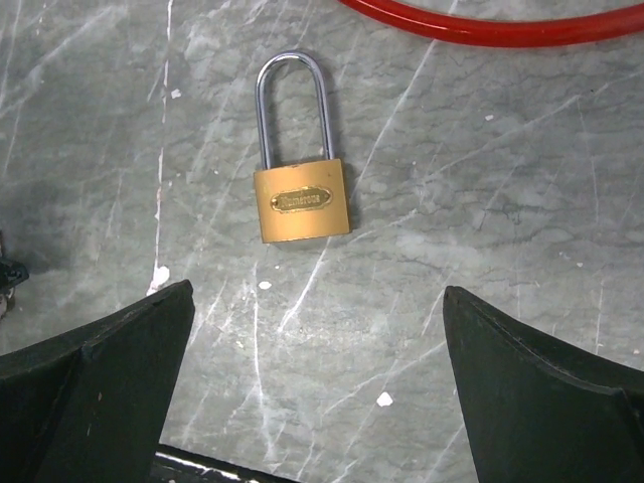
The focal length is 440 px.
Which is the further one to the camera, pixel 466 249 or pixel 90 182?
pixel 90 182

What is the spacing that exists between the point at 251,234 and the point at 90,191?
0.432ft

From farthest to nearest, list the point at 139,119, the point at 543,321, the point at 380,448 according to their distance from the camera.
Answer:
the point at 139,119 > the point at 380,448 > the point at 543,321

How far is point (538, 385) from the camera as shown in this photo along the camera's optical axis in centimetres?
7.8

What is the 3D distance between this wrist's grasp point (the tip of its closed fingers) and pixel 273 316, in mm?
149

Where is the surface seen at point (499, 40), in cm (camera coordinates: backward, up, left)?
(-23.2, 10.9, -9.6)

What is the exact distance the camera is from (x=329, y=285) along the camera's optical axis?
0.279 meters

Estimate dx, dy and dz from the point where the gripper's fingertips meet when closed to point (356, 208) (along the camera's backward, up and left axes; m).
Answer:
(-0.120, 0.038, -0.023)

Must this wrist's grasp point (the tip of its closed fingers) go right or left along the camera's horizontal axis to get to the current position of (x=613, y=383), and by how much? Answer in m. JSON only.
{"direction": "right", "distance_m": 0.047}

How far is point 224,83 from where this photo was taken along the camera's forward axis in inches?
11.22

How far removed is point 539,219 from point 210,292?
213mm

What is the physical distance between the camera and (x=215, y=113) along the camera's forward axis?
28.9cm

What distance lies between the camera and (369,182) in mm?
265

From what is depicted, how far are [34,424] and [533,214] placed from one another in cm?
24.1

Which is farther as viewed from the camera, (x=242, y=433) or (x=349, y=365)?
(x=242, y=433)

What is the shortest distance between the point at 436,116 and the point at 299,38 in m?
0.098

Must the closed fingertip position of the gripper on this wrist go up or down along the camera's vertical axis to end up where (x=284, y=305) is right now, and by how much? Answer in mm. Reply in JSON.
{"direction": "down", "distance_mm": 24}

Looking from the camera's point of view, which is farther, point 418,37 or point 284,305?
point 284,305

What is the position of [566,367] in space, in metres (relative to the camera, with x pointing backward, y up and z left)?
(-0.077, -0.023, -0.044)

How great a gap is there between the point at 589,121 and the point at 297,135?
0.166 m

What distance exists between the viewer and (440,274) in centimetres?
25.9

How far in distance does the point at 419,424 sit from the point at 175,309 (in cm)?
19.7

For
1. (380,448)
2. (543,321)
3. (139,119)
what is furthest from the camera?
(139,119)

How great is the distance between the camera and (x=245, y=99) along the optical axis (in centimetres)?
28.3

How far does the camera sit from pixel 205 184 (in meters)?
0.296

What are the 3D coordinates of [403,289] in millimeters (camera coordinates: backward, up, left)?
(-266, -29, -50)

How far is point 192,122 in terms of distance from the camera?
29.4cm
